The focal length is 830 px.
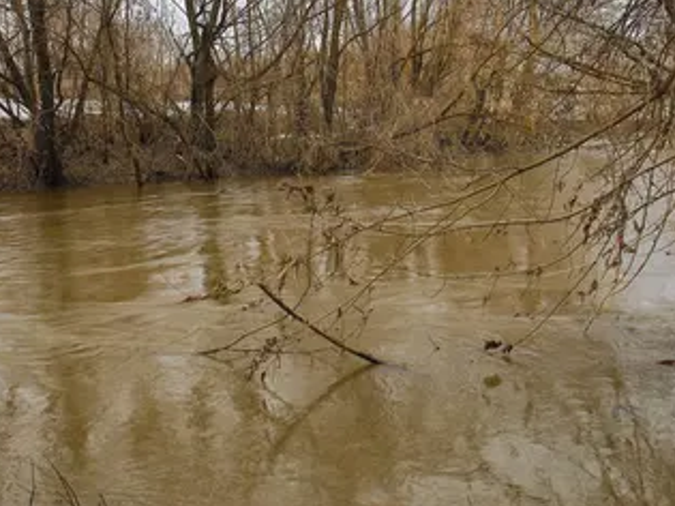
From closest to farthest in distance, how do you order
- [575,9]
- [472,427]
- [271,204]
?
[575,9], [472,427], [271,204]

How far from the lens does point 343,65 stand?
2057cm

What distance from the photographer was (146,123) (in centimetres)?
1912

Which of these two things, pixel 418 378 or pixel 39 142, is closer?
pixel 418 378

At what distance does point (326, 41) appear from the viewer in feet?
67.9

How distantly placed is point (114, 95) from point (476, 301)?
45.5 feet

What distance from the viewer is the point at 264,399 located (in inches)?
201

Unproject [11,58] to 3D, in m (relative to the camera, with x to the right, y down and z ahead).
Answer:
(-6.59, -3.93, 16.53)

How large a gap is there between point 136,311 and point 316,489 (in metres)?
3.73

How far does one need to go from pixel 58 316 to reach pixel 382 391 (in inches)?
136

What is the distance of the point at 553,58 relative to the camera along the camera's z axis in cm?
369

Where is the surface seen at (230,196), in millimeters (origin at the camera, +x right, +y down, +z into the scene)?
(-2041, -1093, 15692)

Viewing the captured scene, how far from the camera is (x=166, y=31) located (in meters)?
20.1

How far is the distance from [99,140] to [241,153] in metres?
3.41

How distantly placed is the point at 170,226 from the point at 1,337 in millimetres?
5735

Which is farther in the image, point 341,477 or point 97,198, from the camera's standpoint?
point 97,198

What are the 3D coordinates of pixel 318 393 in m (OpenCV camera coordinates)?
(-0.12, 0.87, 5.19)

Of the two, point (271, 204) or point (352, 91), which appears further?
point (352, 91)

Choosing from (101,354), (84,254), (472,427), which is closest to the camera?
(472,427)

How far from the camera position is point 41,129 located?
57.1 feet

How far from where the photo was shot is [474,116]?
4.47 m

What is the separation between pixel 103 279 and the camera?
8.73 m

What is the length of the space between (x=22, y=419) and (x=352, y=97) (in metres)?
16.3
